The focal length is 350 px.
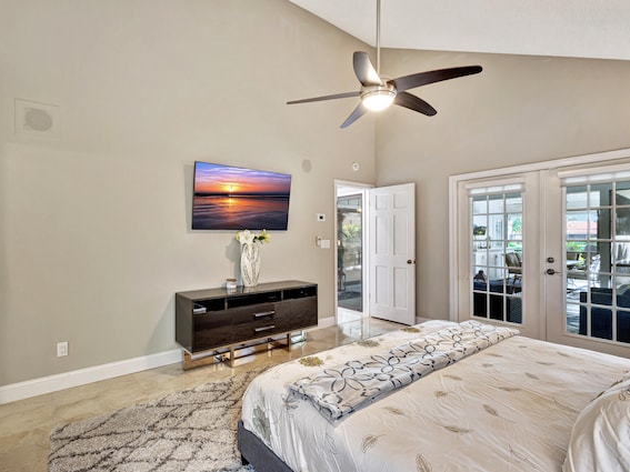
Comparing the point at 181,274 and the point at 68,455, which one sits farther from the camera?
the point at 181,274

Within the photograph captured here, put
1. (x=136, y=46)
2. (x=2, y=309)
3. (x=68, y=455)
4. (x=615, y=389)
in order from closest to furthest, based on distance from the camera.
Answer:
(x=615, y=389)
(x=68, y=455)
(x=2, y=309)
(x=136, y=46)

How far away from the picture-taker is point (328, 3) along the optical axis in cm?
435

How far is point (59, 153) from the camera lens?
9.35 ft

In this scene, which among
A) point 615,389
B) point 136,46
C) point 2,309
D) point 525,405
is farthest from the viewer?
point 136,46

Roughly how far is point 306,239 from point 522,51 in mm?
3027

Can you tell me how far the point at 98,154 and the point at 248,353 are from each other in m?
2.45

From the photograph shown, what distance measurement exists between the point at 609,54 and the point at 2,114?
4.82m

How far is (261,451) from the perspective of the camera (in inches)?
65.4

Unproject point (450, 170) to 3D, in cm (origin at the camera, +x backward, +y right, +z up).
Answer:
(-464, 177, 86)

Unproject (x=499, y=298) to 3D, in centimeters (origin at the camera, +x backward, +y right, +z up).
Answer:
(-429, 222, -75)

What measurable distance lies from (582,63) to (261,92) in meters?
3.37

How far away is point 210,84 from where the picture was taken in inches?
147

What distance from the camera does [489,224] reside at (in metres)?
4.35

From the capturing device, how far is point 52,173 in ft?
9.25

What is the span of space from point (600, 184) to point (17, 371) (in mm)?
5518

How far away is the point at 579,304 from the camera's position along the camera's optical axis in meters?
3.71

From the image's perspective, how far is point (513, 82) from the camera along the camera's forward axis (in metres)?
4.06

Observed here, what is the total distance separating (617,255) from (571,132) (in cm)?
130

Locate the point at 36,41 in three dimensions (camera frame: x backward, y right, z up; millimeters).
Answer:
(-2733, -2285, 1591)

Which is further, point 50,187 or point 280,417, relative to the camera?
point 50,187

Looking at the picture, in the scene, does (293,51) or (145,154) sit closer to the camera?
(145,154)

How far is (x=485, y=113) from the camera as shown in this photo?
4.30m
